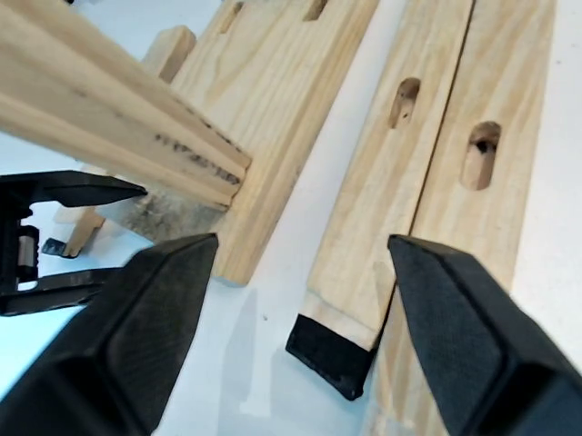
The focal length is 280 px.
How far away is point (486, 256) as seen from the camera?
11.1 cm

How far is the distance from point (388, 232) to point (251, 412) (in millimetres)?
112

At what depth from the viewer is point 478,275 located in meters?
0.06

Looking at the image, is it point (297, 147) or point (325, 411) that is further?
point (297, 147)

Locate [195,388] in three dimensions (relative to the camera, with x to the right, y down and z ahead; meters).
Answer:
(-0.056, 0.088, 0.156)

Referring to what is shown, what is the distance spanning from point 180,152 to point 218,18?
0.684ft

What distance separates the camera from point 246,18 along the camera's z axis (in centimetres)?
23.8

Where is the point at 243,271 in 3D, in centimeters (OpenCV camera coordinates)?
(-3.0, 2.3, 16.1)

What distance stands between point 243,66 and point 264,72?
0.03 meters

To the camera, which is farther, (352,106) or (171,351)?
(352,106)

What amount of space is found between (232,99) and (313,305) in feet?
0.53

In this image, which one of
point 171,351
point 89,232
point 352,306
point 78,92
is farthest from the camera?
point 89,232

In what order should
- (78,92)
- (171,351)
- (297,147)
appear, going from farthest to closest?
1. (297,147)
2. (78,92)
3. (171,351)

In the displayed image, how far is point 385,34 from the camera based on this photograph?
19.2 centimetres

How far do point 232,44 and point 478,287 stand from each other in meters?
0.26

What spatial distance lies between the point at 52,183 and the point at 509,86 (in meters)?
0.26

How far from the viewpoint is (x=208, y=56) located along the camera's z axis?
242 mm

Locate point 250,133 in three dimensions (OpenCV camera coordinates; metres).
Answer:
(-0.029, -0.064, 0.182)

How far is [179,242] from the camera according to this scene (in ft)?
0.27

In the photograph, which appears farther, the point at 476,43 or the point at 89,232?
the point at 89,232

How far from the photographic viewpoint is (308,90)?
0.17m

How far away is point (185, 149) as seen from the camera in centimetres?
12.9

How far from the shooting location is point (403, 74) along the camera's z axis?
154 mm
